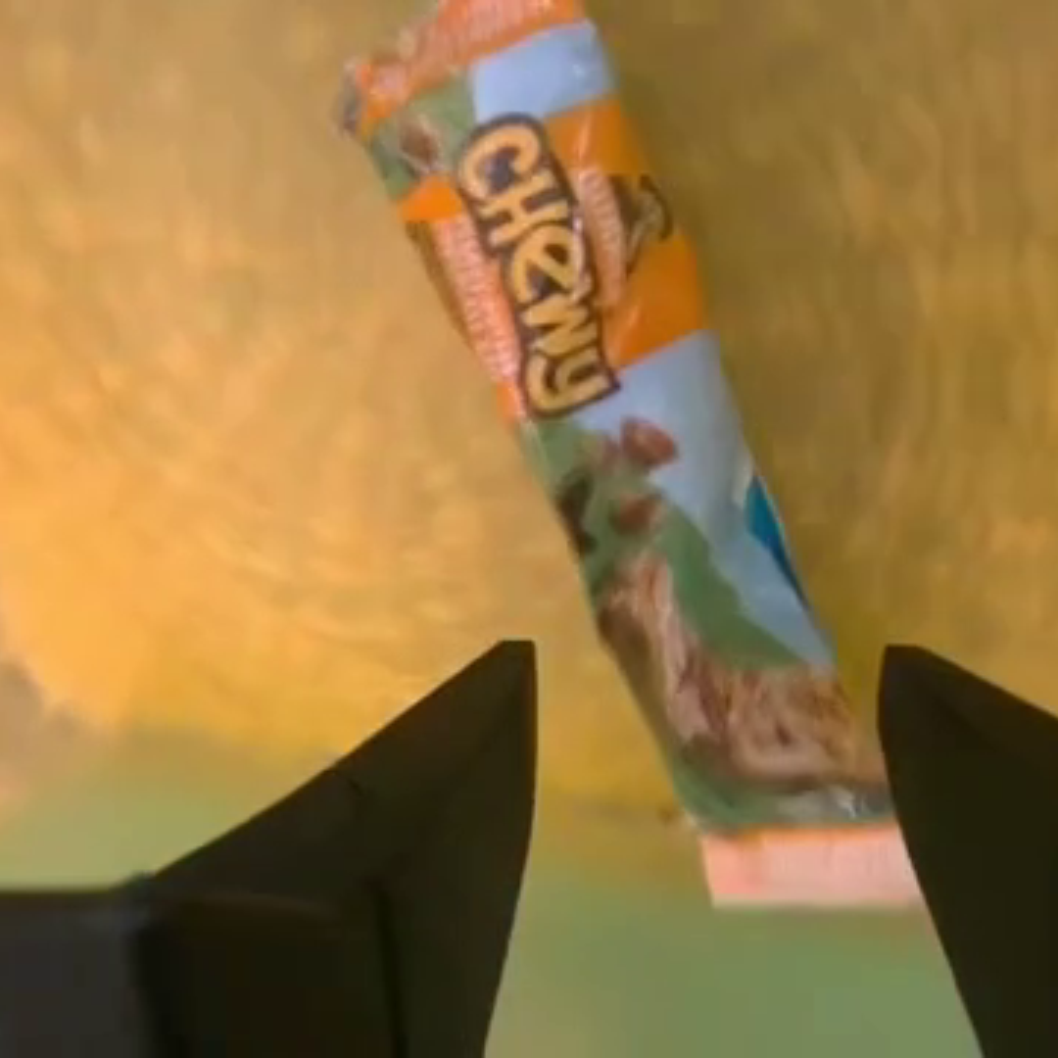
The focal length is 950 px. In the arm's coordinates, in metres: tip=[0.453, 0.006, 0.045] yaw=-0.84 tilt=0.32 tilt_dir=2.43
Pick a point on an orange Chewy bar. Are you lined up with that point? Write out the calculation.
Orange Chewy bar: pixel (627, 468)
Spot straight below the gripper: (755, 603)
Error right in the image ≈ -0.016 m
Error up in the image ≈ 0.020 m
Image right, in the arm's axes = (cos(yaw), sin(yaw)) = (cos(-0.84), sin(-0.84)) = (0.667, -0.745)
Image up, in the arm's axes = (-sin(yaw), cos(yaw)) = (0.745, 0.667)
Move = error right · image right + error up · image up = -0.016 · (0.667, -0.745) + 0.020 · (0.745, 0.667) = (0.004, 0.025) m
Target = tip + move = (0.453, 0.006) + (0.004, 0.025) = (0.457, 0.031) m
Length of the move = √(0.004² + 0.025²) = 0.025 m
Lined up (within 0.02 m)? 0.025 ≥ 0.02, so no
